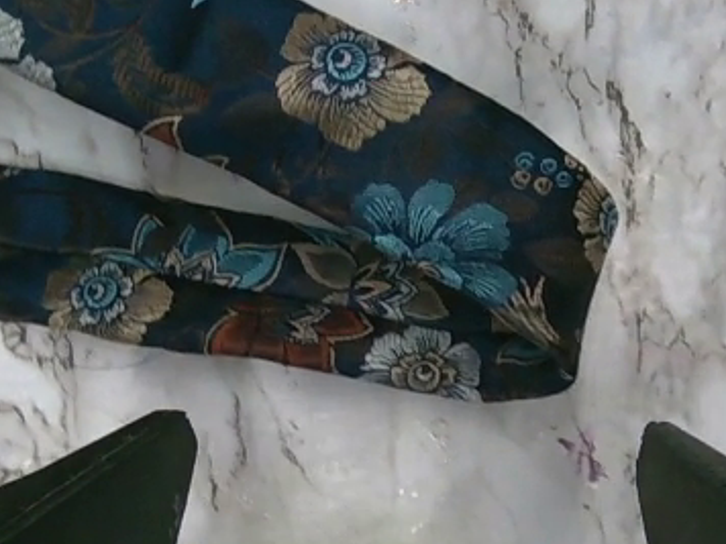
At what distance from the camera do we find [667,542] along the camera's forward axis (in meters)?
0.120

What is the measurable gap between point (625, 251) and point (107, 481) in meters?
0.114

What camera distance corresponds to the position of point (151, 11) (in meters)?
0.133

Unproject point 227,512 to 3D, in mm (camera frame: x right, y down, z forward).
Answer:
(-32, 57, 188)

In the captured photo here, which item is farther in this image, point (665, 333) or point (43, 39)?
point (665, 333)

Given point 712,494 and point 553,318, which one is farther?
point 553,318

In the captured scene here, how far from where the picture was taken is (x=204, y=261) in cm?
16.4

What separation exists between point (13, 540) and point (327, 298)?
82 mm

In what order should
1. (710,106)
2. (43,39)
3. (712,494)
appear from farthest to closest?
(710,106) → (43,39) → (712,494)

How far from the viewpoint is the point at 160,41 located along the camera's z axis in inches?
5.27

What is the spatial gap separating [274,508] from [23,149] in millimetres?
95

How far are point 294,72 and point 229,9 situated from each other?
0.014 m

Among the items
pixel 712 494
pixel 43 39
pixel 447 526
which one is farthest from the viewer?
pixel 447 526

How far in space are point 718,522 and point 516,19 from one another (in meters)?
0.107

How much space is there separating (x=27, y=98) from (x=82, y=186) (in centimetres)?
2.2

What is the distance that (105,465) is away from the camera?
0.116m

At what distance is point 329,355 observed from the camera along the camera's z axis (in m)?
0.158

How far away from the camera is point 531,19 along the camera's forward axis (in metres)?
0.162

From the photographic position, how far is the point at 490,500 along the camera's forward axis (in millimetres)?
183

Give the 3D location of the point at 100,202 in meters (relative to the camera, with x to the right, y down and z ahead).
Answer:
(-0.052, -0.013, 0.167)

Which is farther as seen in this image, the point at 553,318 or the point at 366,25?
the point at 366,25

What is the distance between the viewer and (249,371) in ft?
0.592

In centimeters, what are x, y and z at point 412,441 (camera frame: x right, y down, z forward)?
(1.2, 3.9, 18.2)
